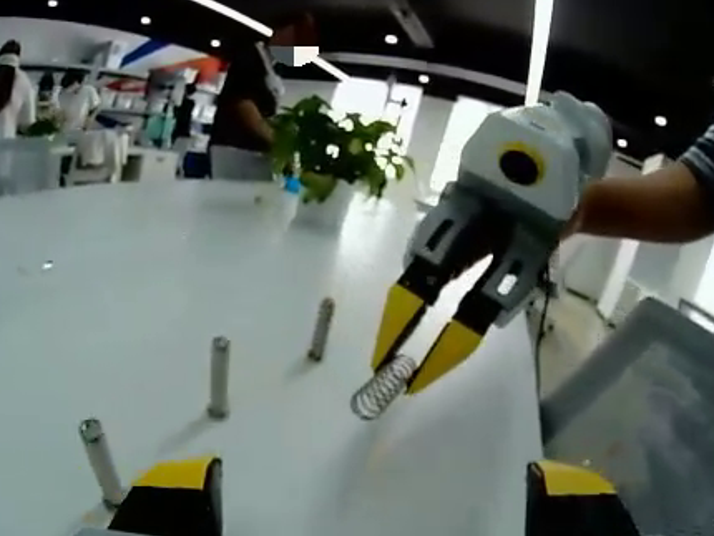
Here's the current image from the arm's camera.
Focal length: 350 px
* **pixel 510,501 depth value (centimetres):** 18.3
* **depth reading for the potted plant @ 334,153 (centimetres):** 82.9
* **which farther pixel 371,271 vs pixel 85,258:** pixel 371,271
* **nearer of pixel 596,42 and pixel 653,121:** pixel 596,42
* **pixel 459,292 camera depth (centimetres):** 62.3
